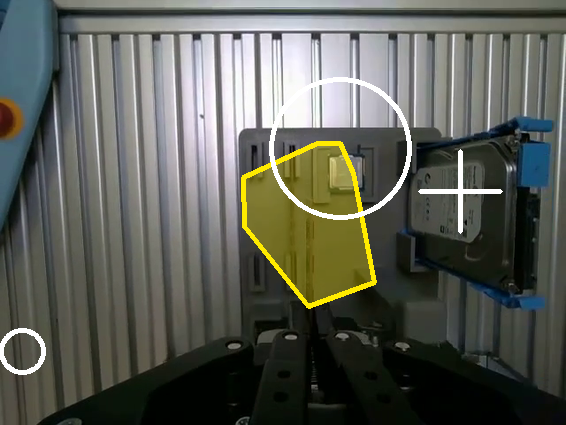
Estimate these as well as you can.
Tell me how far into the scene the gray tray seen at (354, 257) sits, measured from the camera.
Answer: 35.9 cm
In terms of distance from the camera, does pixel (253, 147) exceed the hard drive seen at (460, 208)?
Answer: Yep
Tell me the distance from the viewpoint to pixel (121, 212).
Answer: 35.3 cm
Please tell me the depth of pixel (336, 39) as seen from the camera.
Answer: 34.7 cm
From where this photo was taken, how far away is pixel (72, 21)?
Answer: 33.5 cm
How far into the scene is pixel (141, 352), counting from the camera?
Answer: 36.7 cm
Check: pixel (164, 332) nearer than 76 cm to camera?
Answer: Yep
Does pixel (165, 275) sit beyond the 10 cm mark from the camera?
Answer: Yep
